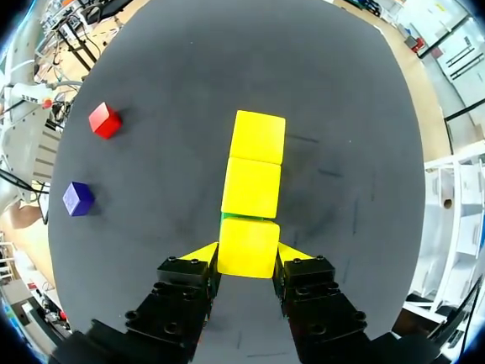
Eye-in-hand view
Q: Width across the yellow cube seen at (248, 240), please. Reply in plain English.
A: The yellow cube seen at (248, 240) is approximately 1.2in in width.
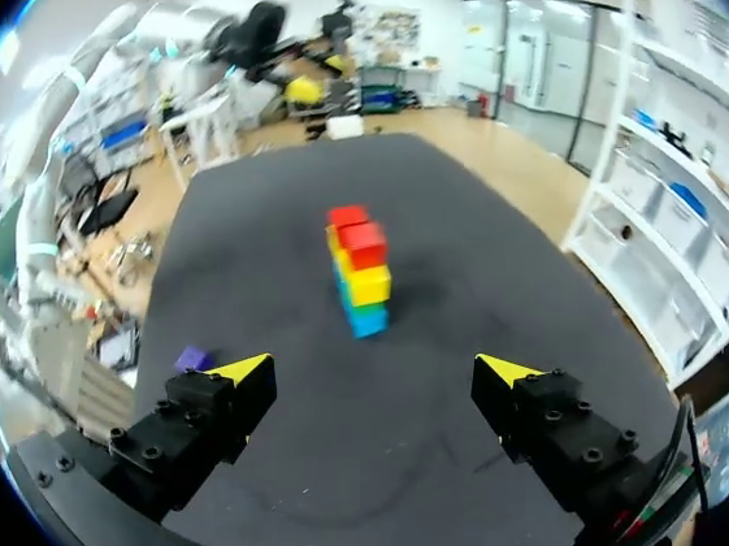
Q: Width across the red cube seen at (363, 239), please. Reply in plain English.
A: The red cube seen at (363, 239) is approximately 1.3in in width.
